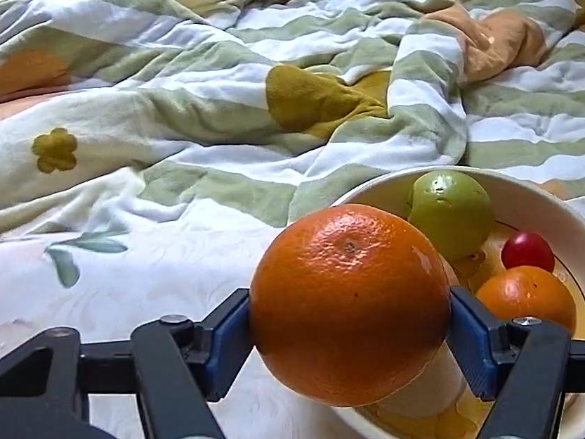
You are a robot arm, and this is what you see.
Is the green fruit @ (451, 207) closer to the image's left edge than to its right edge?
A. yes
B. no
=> B. no
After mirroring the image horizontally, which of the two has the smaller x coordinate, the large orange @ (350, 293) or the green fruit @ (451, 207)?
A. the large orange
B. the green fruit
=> B. the green fruit
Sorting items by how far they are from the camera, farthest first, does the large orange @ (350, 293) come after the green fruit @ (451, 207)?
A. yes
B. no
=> A. yes
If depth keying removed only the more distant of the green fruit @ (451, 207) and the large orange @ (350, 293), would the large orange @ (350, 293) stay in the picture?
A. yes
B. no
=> A. yes
